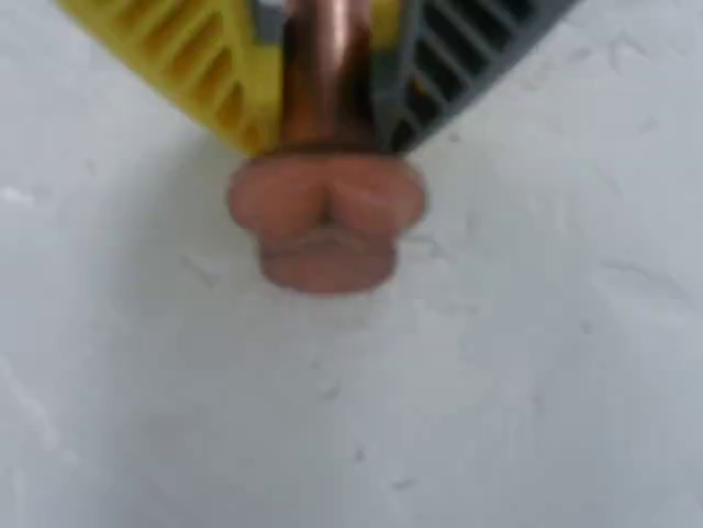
**Question:** What distance separates the surface at x=70, y=45 from the camera? I need it in mm. Use a full sentence.
**Answer:** The z-distance from the camera to the surface at x=70, y=45 is 110 mm.

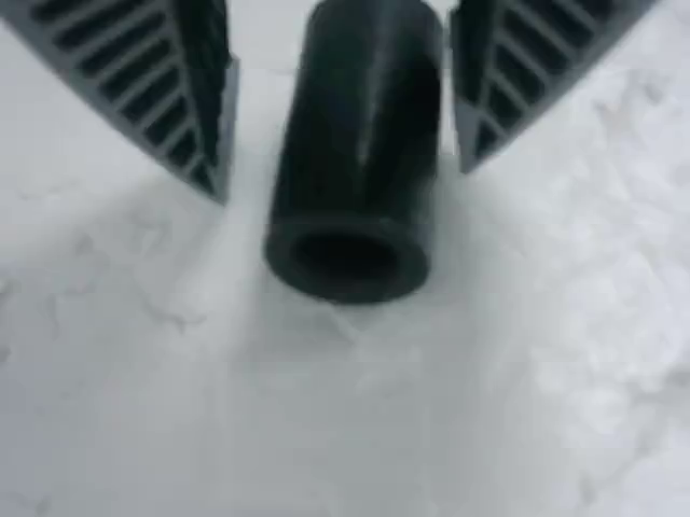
**Question:** What distance separates the surface at x=621, y=147 from the camera? I need it in mm. Use a full sentence.
**Answer:** The z-distance from the camera to the surface at x=621, y=147 is 105 mm.

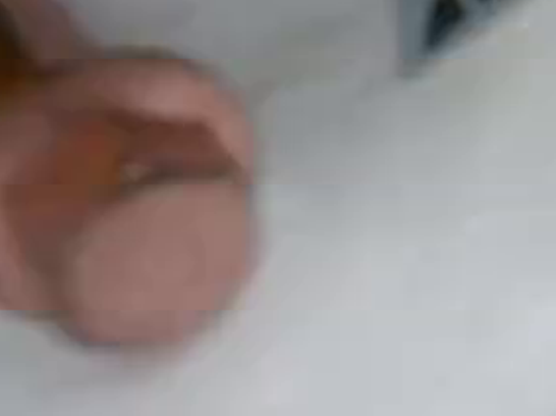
**Question:** What distance separates the surface at x=421, y=273 from the camera? I need it in mm. Use a full sentence.
**Answer:** The z-distance from the camera to the surface at x=421, y=273 is 143 mm.

